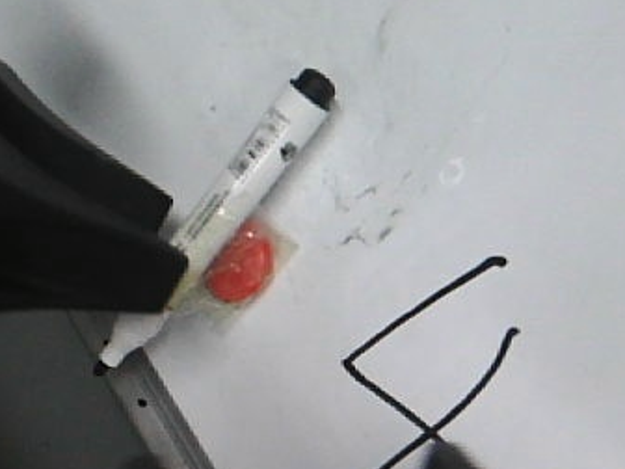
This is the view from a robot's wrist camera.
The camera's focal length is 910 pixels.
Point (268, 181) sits 28.9 centimeters from the camera.
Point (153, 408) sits 32.6 centimeters from the camera.
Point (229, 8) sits 33.1 centimeters from the camera.
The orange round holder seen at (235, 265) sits 30.3 centimeters from the camera.
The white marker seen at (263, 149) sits 28.5 centimeters from the camera.
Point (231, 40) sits 32.9 centimeters from the camera.
